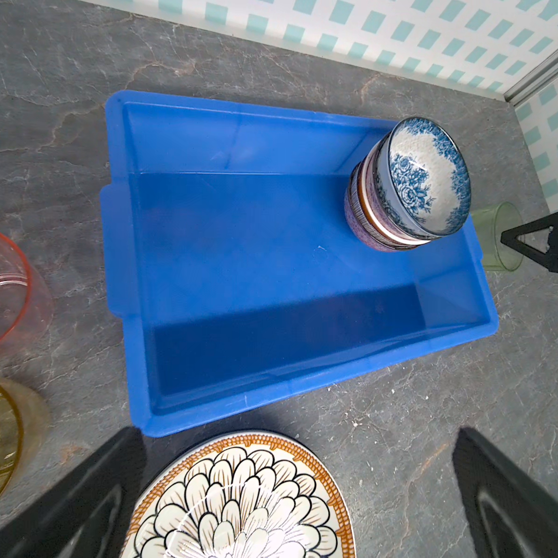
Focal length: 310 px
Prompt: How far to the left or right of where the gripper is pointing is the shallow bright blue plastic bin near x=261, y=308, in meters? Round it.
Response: 0.04 meters to the left, approximately.

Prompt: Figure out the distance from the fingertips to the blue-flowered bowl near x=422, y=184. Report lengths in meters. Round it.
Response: Close to 0.34 meters.

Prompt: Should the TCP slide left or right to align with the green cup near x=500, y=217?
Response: Right, that's it.

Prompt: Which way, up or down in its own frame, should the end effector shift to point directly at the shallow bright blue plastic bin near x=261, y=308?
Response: Move the gripper down.

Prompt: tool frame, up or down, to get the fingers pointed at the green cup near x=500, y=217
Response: It's down.

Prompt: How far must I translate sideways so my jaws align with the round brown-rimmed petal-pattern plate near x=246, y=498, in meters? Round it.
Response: About 0.04 meters to the left, I think.

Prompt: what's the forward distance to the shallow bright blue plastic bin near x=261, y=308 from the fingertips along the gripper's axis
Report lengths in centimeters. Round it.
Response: Looks like 23 centimeters.

